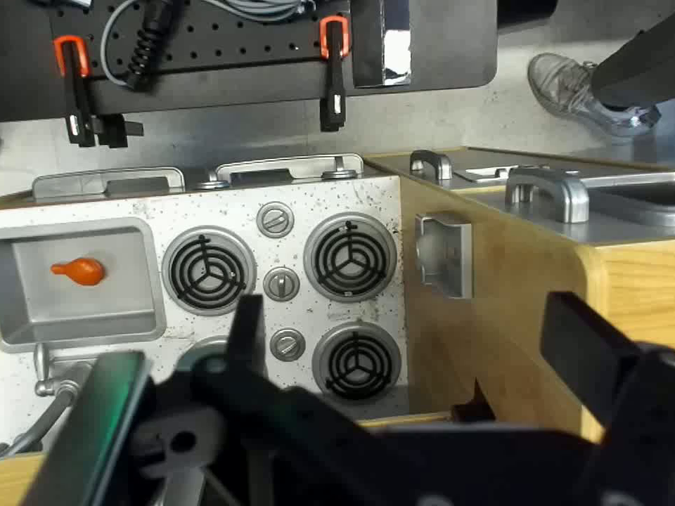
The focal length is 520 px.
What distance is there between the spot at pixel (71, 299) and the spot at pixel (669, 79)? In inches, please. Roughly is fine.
41
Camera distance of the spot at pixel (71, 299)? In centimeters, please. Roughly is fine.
80
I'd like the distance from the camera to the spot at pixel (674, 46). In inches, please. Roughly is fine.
32
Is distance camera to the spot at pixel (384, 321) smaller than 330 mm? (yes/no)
no
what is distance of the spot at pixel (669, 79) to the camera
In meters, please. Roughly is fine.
0.87
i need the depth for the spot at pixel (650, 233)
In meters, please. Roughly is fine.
0.32
